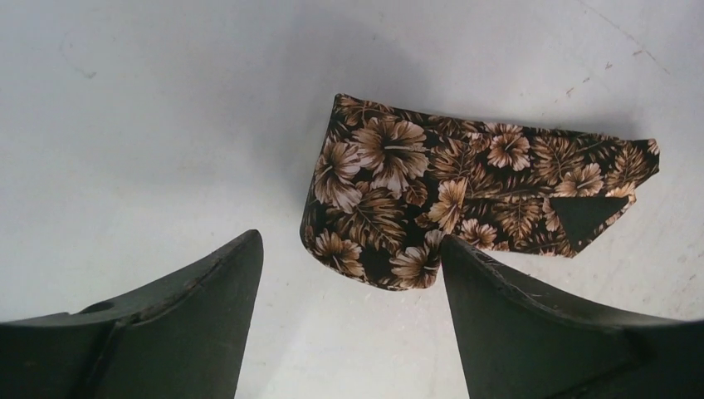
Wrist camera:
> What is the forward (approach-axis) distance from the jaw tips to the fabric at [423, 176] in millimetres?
11 mm
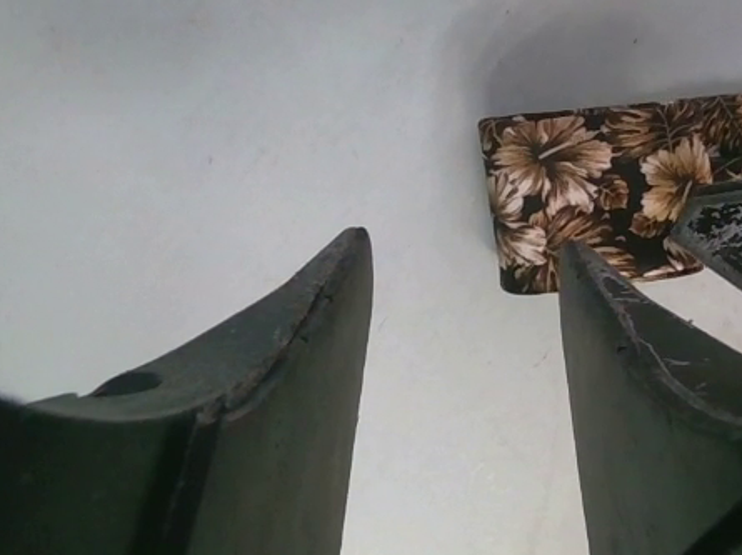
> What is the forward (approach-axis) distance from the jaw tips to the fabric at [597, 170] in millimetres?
40 mm
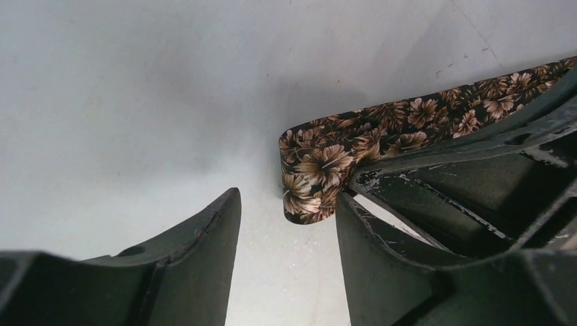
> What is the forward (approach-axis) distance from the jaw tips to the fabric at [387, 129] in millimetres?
60 mm
